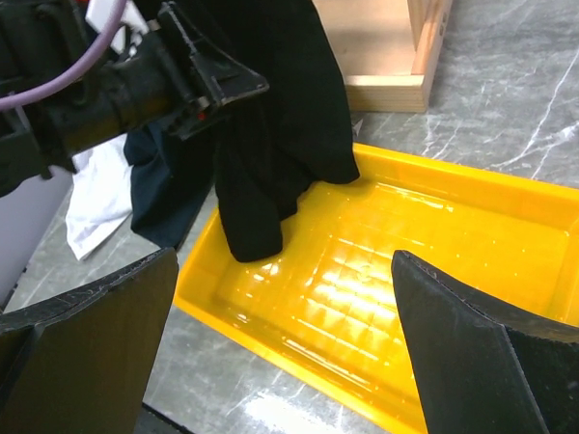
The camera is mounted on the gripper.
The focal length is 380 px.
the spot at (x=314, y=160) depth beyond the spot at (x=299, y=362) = 8.8 cm
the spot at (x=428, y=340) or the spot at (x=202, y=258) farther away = the spot at (x=202, y=258)
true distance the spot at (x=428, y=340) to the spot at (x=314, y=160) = 35.2 cm
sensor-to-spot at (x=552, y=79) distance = 42.4 cm
